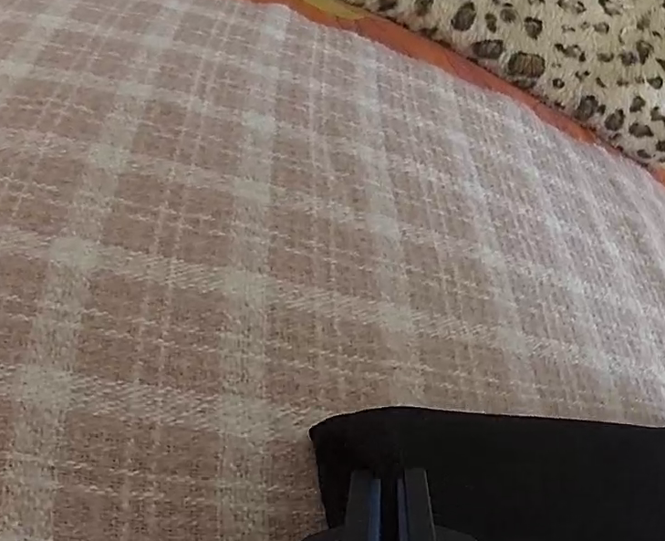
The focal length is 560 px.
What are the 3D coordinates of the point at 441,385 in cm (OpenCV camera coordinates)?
(3.3, 3.5, 16.6)

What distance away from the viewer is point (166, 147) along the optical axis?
0.179 meters

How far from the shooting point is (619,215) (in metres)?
0.308

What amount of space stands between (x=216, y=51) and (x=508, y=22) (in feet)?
0.683

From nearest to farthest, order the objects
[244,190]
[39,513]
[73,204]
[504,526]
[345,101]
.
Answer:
[39,513]
[504,526]
[73,204]
[244,190]
[345,101]

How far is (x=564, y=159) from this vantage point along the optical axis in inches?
12.46

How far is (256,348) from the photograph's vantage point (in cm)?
14.7

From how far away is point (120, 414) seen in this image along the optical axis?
12.1 cm

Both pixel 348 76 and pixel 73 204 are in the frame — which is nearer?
pixel 73 204

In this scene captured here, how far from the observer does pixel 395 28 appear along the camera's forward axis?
0.331 metres

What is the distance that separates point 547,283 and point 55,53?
0.727ft

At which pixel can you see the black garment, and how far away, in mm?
[582, 520], 139 mm

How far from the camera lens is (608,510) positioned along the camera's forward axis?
0.145 meters

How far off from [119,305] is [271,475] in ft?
0.190

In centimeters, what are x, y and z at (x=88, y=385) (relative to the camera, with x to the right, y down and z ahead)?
(-5.8, 2.5, 12.1)

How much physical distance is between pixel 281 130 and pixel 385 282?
73 millimetres

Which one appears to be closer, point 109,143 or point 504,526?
point 504,526

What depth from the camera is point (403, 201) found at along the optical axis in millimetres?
215
